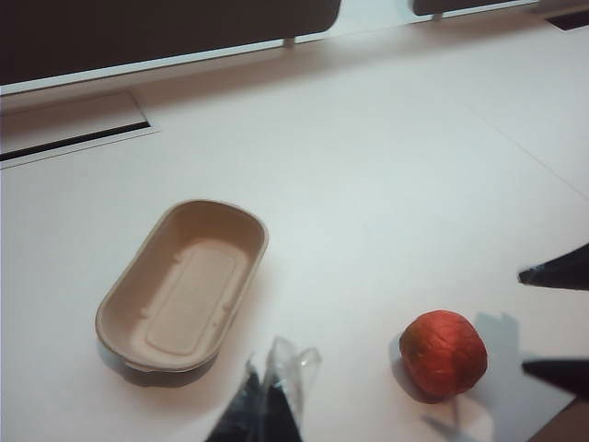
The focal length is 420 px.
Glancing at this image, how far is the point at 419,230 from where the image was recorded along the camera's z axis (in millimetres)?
542

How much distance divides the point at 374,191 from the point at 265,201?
153 millimetres

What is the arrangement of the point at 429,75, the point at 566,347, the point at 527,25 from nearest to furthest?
the point at 566,347, the point at 429,75, the point at 527,25

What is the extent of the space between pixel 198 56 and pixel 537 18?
90.1 centimetres

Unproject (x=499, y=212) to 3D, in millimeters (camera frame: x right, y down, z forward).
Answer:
(274, -14, 585)

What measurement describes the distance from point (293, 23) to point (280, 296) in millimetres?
545

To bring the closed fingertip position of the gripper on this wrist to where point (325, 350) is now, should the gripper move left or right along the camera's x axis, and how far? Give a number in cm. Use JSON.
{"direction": "right", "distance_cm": 3.2}

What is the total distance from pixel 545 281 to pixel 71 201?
1.628ft

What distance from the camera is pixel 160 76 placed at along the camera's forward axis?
68.7cm

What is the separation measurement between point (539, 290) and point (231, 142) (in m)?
0.447

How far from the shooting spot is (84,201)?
1.641 ft

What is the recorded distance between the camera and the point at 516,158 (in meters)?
0.672

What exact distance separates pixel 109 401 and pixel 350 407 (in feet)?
0.693

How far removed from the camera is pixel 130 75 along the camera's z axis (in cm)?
68.0

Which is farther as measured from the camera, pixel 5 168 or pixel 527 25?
pixel 527 25

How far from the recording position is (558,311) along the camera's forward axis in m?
0.487

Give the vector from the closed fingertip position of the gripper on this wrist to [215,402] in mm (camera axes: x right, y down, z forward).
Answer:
(-67, 122, 277)

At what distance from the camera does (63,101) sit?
2.012ft

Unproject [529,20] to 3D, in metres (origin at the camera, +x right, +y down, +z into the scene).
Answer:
(0.581, -0.515, 1.070)

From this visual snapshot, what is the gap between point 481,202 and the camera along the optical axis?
1.947ft

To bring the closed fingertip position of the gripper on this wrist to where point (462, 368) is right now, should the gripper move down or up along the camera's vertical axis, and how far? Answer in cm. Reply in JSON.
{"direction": "down", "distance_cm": 8.7}

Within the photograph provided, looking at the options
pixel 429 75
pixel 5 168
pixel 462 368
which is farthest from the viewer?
pixel 429 75

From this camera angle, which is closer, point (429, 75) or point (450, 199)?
point (450, 199)

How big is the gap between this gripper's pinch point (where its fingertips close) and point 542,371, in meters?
0.237

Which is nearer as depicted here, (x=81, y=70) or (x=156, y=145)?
(x=156, y=145)

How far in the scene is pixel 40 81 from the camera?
63.5 cm

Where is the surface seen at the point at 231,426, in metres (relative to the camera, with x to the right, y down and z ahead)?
(-0.013, 0.039, 0.080)
